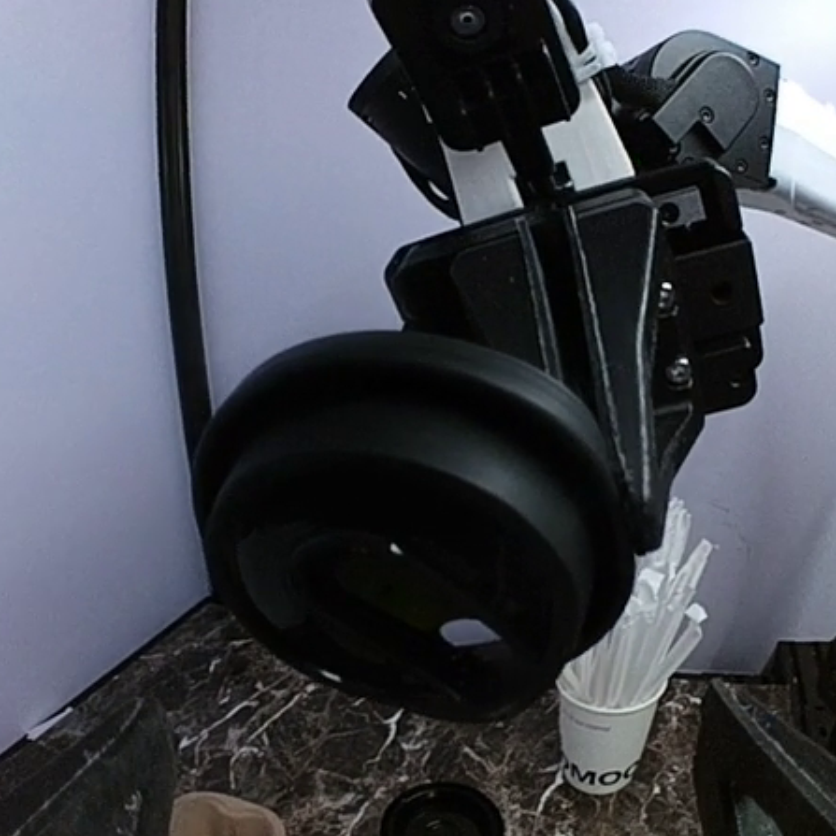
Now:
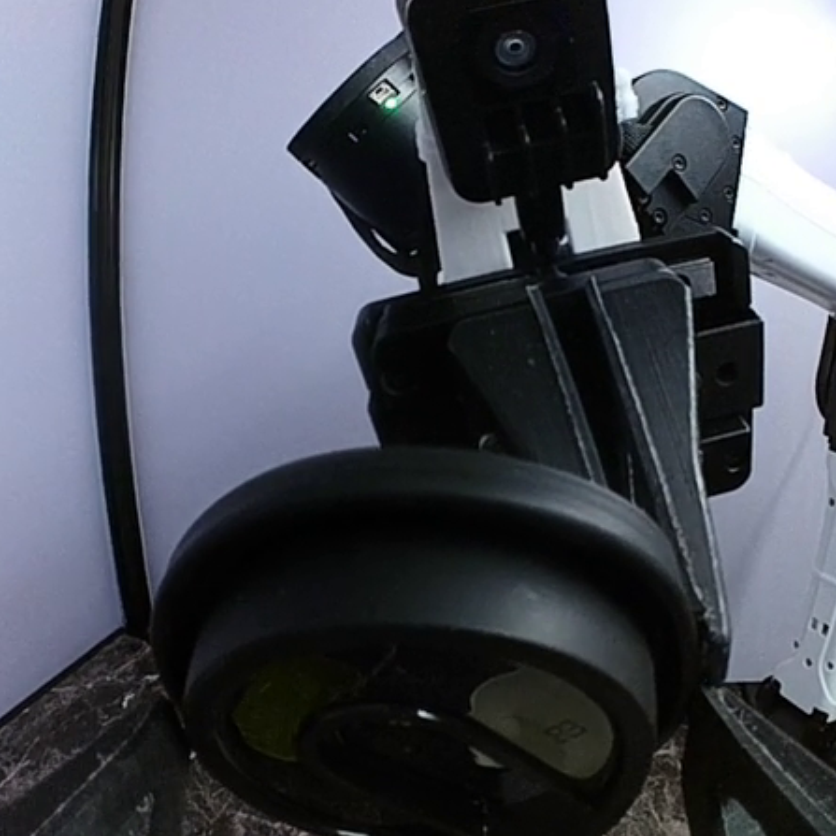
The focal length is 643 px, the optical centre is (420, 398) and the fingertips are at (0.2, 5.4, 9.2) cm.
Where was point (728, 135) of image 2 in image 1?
[759, 88]
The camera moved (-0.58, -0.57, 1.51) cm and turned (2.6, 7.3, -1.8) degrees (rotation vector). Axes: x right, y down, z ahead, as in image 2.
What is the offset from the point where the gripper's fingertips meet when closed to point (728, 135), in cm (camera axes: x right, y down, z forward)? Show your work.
Same point in image 1: (759, 88)
Lens distortion: too large to triangulate
Depth by eye: about 21.2 cm
Right of the camera: about 11.8 cm
Down from the camera: about -10.1 cm
Offset = (right, down, depth) - fingertips = (11.8, -10.1, 21.2) - (0.2, 5.4, 9.2) = (11.6, -15.5, 12.0) cm
Between the fingers? no
